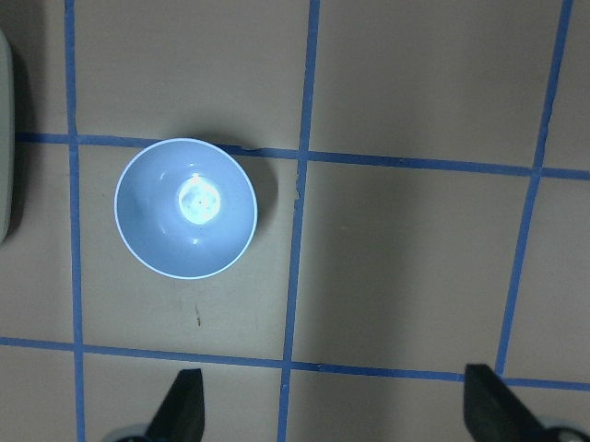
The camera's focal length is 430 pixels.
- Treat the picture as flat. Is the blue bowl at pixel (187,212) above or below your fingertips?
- Above
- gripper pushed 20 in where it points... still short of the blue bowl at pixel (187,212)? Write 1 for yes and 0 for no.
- 0
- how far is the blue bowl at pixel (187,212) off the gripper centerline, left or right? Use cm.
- Left by 13.1 cm
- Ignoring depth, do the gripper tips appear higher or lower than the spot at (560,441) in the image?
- Higher
